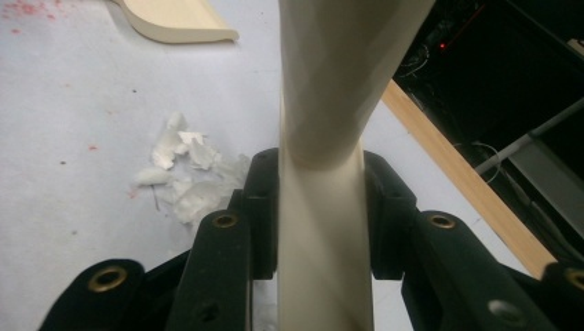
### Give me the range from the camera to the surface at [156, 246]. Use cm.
Estimated at 17.7 centimeters.

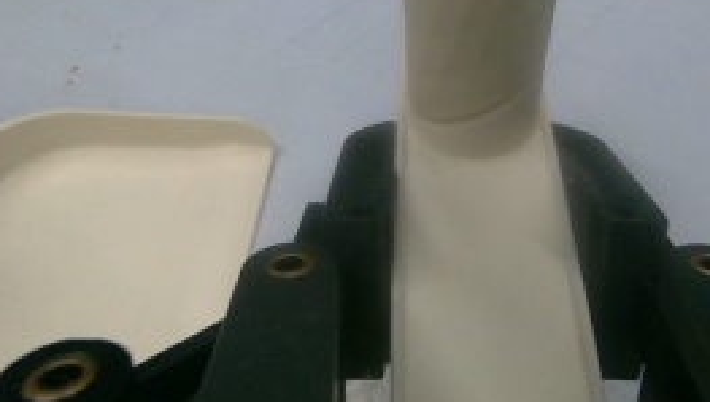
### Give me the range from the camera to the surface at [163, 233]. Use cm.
Estimated at 22.0 centimeters.

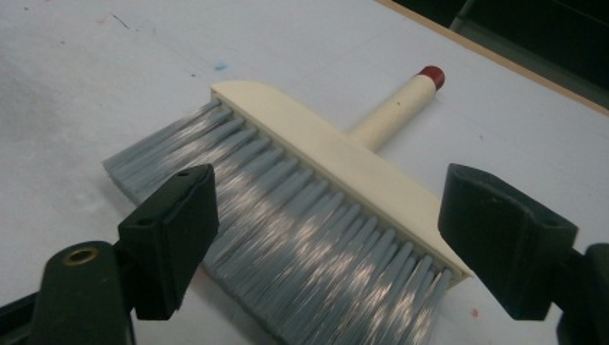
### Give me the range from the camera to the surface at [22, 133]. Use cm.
Estimated at 15.2 centimeters.

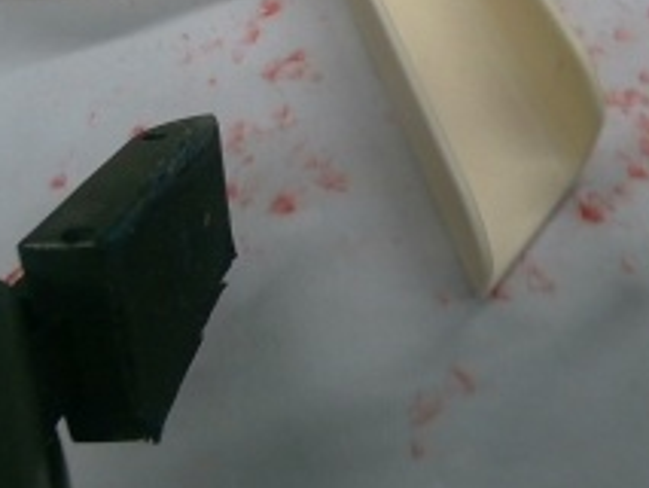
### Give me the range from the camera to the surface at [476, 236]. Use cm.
Estimated at 10.4 centimeters.

